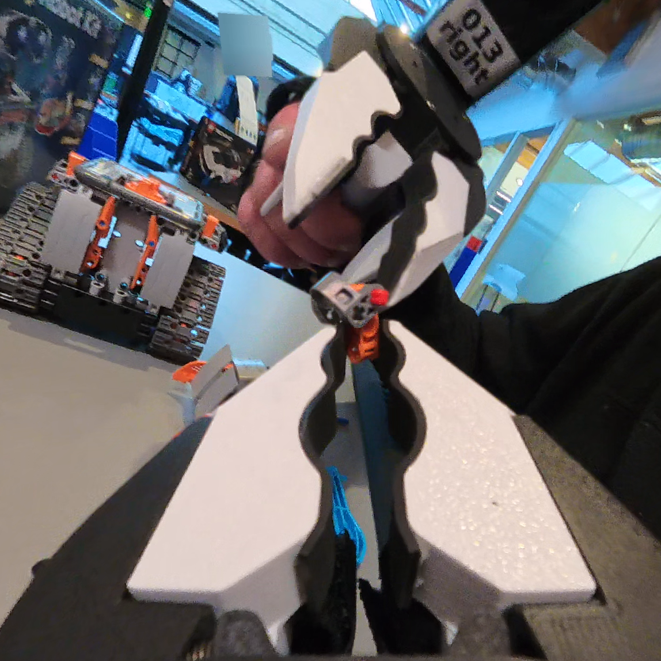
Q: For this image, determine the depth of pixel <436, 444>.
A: About 3.3 in.
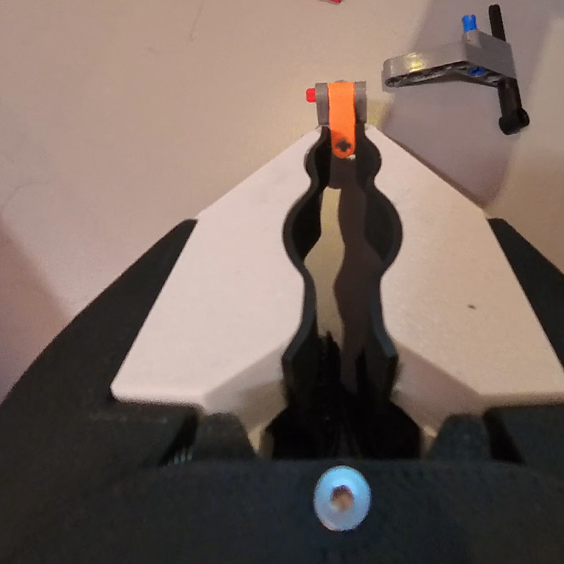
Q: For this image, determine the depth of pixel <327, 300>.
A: About 6.1 in.
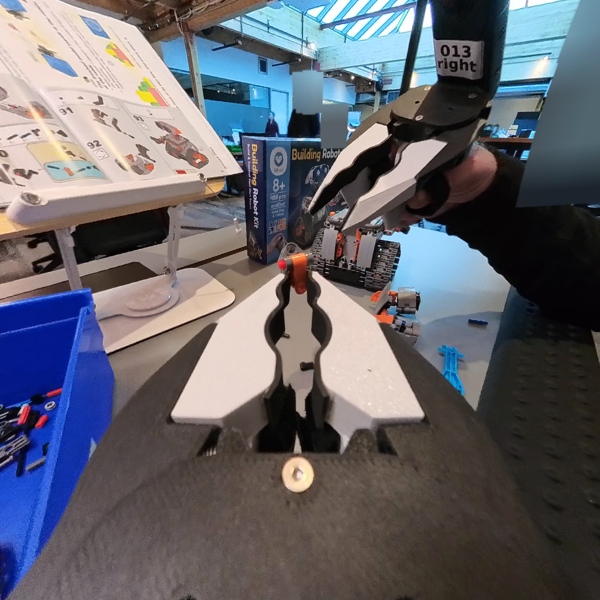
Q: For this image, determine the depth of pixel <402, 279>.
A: About 19.6 in.
